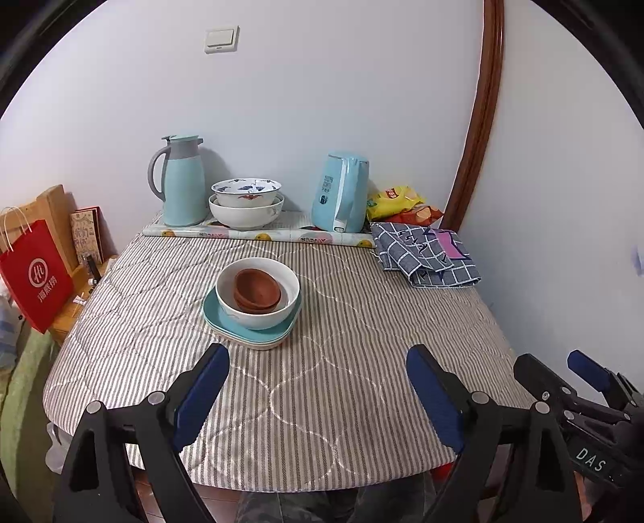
Check which of the larger white bowl @ (x=245, y=213) and the teal plate @ (x=244, y=332) is farther from the camera.
A) the teal plate
B) the larger white bowl
B)
For this image, determine the depth of the light-blue thermal jug @ (x=181, y=181).
A) 215.6 centimetres
B) 51.0 centimetres
C) 24.8 centimetres
D) 104.9 centimetres
B)
Estimate the distance between the camera and the patterned mat @ (x=257, y=234).
A) 56.1 centimetres
B) 14.1 centimetres
C) 28.1 centimetres
A)
The spot at pixel (x=331, y=489) or the light-blue electric kettle @ (x=342, y=193), farther from camera?
A) the light-blue electric kettle @ (x=342, y=193)
B) the spot at pixel (x=331, y=489)
A)
How much distance lies between the teal plate @ (x=244, y=332) and the light-blue electric kettle @ (x=342, y=193), point to point?
A) 24.3 centimetres
B) 52.7 centimetres
C) 35.8 centimetres
C)
How much farther than the spot at pixel (x=270, y=264) is the spot at pixel (x=233, y=179) from the camera?
A) 26.1 centimetres
B) 15.4 centimetres
C) 9.0 centimetres
A)
Is it the folded blue checked cloth @ (x=426, y=253) or the spot at pixel (x=384, y=413) that's closer to the camera?
A) the folded blue checked cloth @ (x=426, y=253)
B) the spot at pixel (x=384, y=413)
B)
